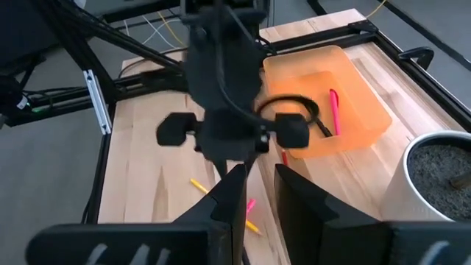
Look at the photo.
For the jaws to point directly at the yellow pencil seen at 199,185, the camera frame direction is down.
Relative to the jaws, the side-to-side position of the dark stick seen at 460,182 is 25.3 cm right.
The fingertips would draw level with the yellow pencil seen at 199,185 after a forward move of 29.9 cm.
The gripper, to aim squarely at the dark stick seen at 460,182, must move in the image down.
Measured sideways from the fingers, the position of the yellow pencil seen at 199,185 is 9.0 cm left.
